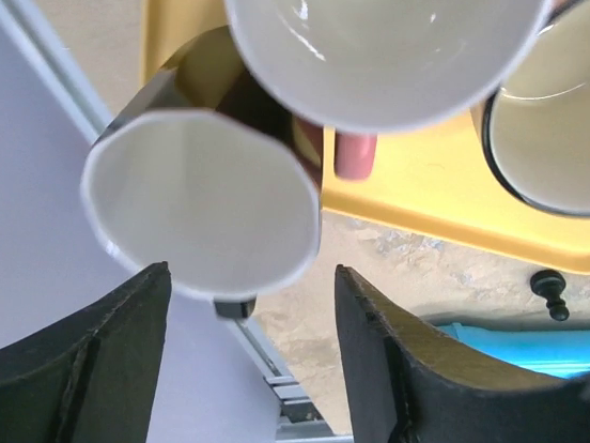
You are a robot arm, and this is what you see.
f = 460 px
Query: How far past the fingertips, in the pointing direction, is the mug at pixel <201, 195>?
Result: Roughly 24 mm.
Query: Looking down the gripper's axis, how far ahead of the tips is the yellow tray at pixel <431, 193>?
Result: About 102 mm.
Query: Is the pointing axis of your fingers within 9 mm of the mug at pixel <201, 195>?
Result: No.
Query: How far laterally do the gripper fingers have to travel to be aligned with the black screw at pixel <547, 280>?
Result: 186 mm to the right, roughly.
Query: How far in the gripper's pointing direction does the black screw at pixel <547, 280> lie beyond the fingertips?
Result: 76 mm from the fingertips.
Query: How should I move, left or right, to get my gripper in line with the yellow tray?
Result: Going by the photo, right.
